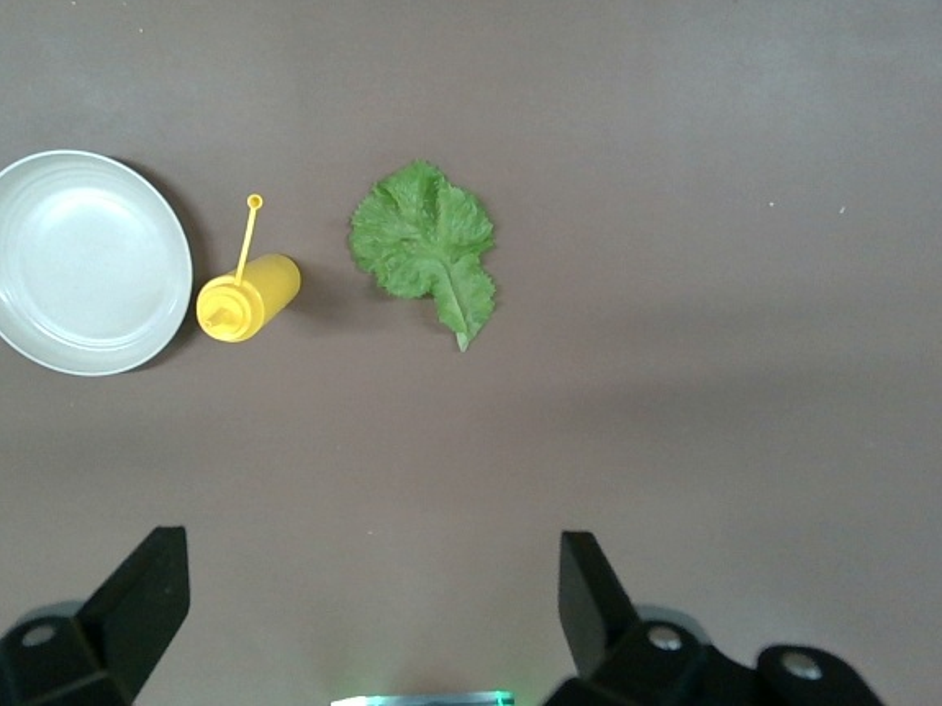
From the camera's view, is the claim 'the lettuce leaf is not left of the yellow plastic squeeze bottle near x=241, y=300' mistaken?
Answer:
No
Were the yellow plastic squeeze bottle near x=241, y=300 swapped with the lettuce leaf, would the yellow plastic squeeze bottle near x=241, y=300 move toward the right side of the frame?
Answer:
Yes
